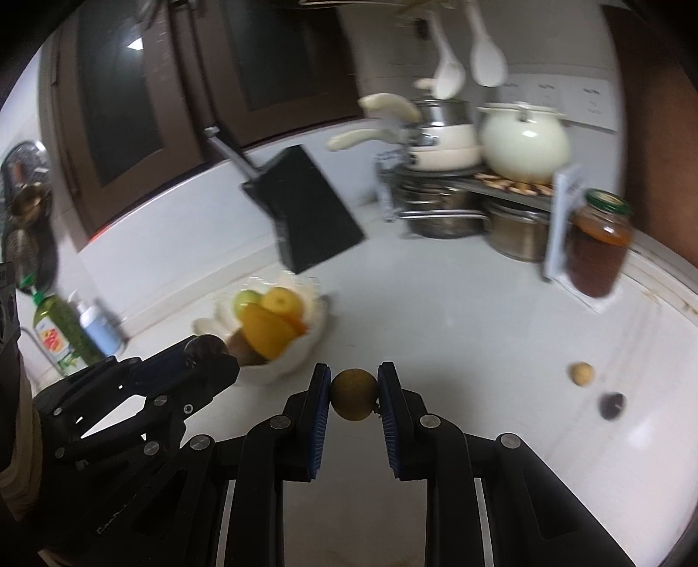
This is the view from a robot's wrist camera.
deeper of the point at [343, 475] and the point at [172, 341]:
the point at [172, 341]
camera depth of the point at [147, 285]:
47.3cm
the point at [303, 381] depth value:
30.3cm
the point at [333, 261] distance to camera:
52.7cm
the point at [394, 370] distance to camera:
11.1cm
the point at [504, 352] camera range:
26.8cm
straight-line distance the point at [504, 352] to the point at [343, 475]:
21.6cm
